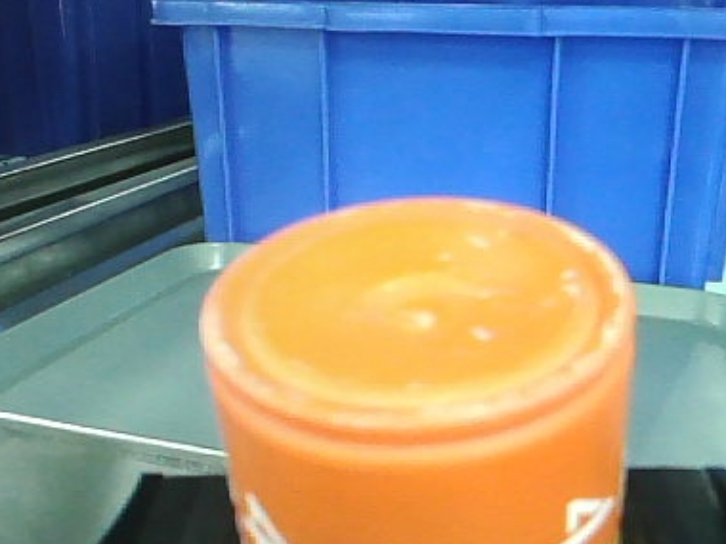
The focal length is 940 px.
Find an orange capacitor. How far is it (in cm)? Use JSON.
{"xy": [419, 420], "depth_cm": 8.0}
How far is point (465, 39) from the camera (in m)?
0.527
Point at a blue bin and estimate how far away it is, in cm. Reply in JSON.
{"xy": [461, 136], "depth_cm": 54.9}
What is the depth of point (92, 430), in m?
0.350
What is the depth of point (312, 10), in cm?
53.4
